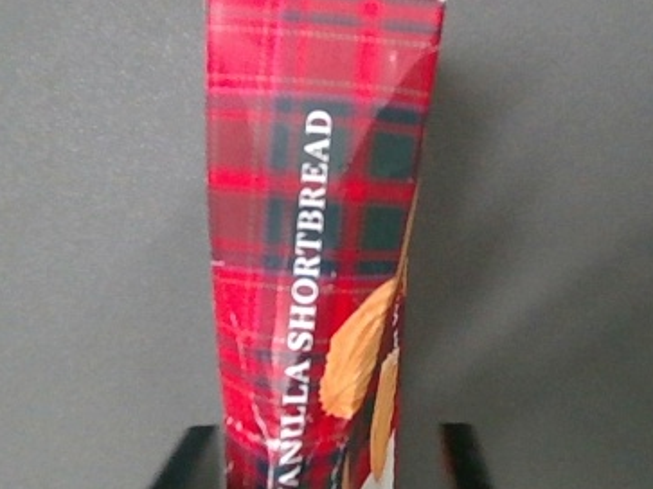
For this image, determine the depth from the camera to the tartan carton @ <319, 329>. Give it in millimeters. It's about 117 mm away.
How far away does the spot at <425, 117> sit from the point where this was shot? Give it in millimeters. That's 121 mm.
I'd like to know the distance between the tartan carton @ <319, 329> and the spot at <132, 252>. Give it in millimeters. approx 131 mm
